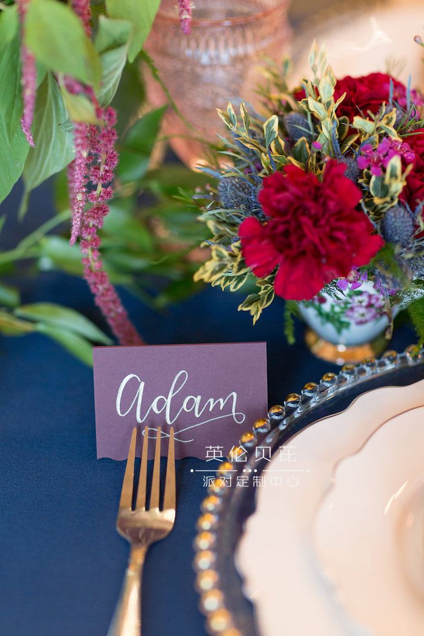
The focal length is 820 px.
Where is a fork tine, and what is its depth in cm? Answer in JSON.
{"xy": [170, 475], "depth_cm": 44.6}
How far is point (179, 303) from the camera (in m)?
0.587
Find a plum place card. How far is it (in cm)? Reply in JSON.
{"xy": [178, 395], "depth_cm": 46.4}
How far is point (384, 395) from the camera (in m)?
0.452
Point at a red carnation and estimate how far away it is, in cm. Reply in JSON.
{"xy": [308, 231], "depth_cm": 39.4}
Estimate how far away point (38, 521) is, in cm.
44.5
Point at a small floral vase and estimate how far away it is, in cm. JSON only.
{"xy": [346, 324], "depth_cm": 50.5}
